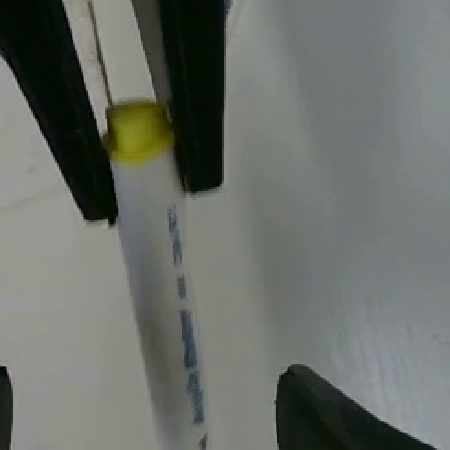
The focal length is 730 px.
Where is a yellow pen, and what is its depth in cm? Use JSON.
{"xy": [151, 197], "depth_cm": 12.1}
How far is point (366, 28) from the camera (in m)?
0.282
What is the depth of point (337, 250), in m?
0.296
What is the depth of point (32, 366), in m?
0.396
